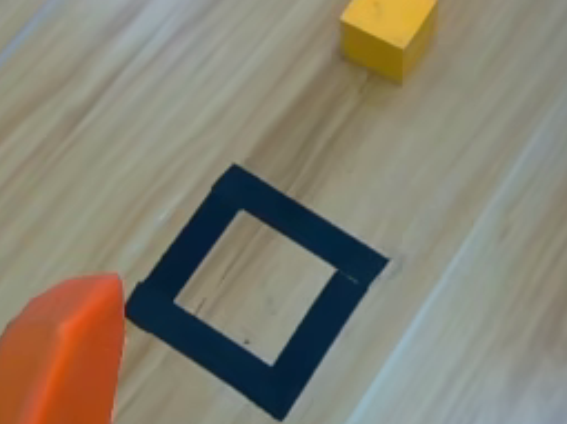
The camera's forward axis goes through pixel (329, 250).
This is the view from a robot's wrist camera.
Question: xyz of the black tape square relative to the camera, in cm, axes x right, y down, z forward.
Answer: [-2.7, 6.9, 44.1]

